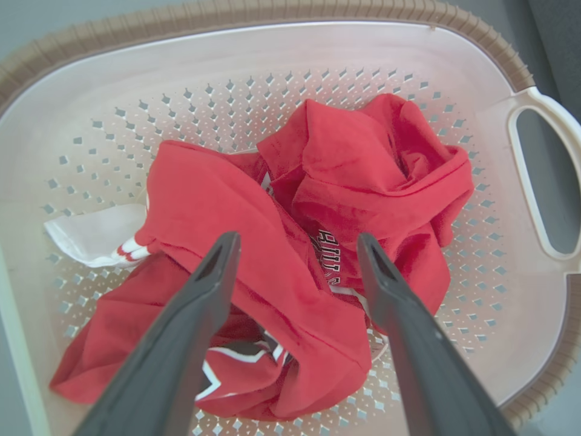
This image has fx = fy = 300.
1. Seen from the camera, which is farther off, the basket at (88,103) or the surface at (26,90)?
The basket at (88,103).
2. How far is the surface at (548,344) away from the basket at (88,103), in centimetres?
About 28.8 centimetres.
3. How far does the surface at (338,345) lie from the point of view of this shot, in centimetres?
About 13.4 centimetres.
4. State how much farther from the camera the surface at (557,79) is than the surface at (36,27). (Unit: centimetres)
About 6.1 centimetres.
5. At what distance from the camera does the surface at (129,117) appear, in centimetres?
About 18.5 centimetres.
